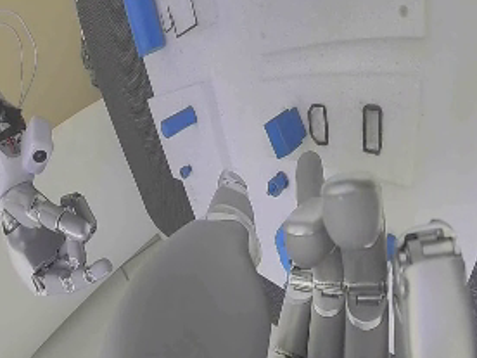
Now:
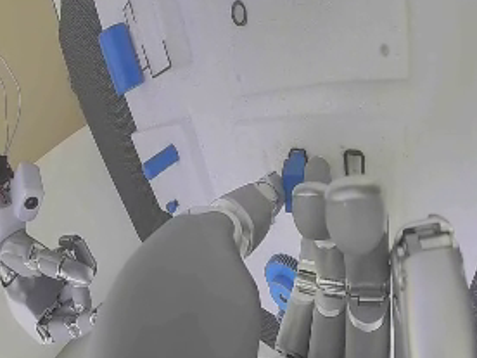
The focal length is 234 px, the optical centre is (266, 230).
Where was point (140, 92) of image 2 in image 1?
[161, 55]
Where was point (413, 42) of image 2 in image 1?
[430, 6]
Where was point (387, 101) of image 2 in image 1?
[405, 60]
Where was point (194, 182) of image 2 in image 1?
[210, 145]
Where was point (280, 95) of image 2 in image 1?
[303, 53]
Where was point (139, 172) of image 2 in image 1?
[152, 138]
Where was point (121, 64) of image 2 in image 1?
[144, 26]
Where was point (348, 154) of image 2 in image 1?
[366, 109]
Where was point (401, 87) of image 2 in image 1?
[419, 47]
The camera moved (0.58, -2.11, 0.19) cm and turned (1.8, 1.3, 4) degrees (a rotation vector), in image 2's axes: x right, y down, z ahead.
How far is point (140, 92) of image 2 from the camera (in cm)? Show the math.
In image 1: (161, 55)
Lens distortion: too large to triangulate
Depth ≈ 23.8 cm
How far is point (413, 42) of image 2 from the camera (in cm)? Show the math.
In image 1: (430, 6)
Lens distortion: too large to triangulate
Depth ≈ 7.5 cm
